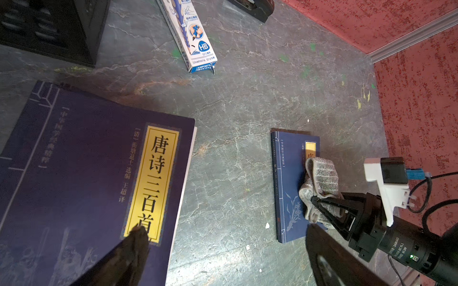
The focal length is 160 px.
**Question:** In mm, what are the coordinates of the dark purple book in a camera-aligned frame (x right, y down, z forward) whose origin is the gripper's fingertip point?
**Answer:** [-118, -26, 39]

